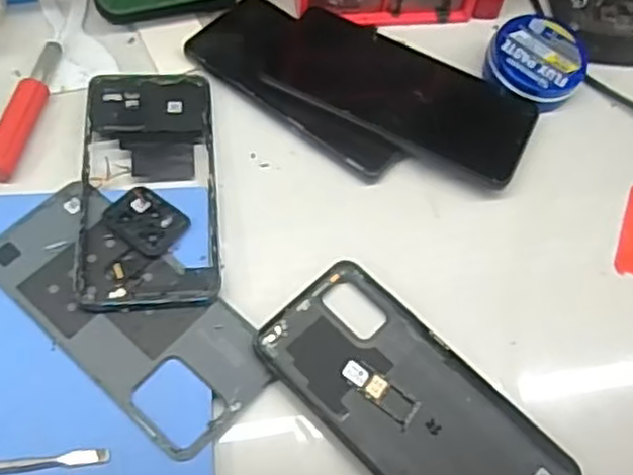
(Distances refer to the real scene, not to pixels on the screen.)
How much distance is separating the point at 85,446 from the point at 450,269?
8.51 inches

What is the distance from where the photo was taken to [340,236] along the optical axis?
412mm

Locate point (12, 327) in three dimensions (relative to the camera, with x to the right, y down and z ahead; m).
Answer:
(-0.154, 0.046, 0.358)

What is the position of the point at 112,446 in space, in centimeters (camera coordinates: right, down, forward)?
(-9.6, 9.8, 33.3)

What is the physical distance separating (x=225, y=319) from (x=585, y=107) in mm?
275

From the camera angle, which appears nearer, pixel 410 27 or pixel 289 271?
pixel 289 271

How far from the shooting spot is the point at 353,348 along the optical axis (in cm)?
37.1

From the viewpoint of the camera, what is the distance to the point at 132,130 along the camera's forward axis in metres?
0.427

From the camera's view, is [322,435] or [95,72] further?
[95,72]

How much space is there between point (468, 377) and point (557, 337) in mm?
62

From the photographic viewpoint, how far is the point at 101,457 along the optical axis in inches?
12.97

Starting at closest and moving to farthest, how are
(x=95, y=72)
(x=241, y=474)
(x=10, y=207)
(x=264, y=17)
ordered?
(x=241, y=474) < (x=10, y=207) < (x=95, y=72) < (x=264, y=17)

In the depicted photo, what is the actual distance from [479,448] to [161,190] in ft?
0.729

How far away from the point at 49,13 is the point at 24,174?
132mm

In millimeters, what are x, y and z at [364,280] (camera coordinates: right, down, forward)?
(26, 24, 389)

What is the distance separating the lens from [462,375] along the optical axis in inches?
14.55

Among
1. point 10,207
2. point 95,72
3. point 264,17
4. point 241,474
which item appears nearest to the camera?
point 241,474

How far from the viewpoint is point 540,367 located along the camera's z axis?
380 mm

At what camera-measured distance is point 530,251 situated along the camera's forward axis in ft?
1.379

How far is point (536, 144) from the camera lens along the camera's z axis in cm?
44.4

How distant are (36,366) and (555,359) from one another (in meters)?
0.269

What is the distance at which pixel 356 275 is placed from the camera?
0.390 meters
